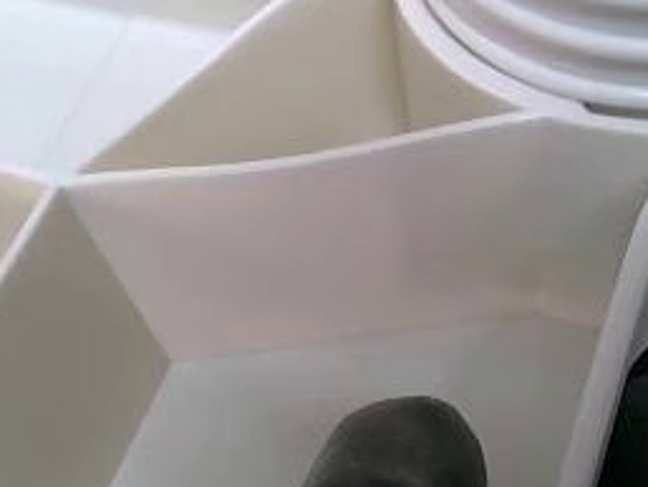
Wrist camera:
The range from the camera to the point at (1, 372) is 4.9in.
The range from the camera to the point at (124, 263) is 5.5in.
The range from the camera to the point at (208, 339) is 5.9in.
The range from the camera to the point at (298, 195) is 4.7in.
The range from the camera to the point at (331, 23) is 5.5in.
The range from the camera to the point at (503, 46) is 4.1in.
